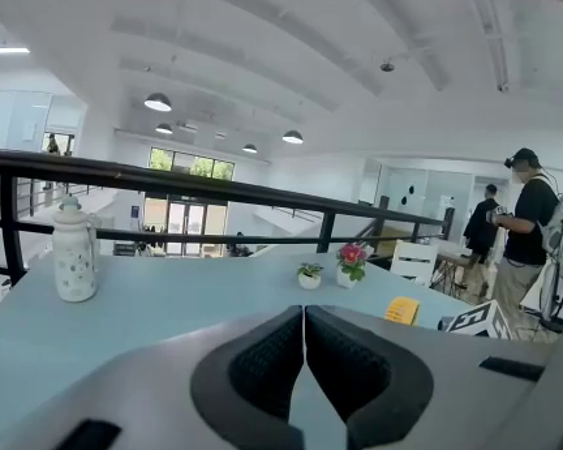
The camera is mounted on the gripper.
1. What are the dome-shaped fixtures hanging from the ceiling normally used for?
Lighting the room
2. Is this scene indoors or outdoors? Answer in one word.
Indoors
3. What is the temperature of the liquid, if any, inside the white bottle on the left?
Can't tell from the photo
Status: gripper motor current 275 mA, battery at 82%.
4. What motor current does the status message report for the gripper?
275 mA
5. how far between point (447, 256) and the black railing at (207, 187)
I get 6.0 feet.
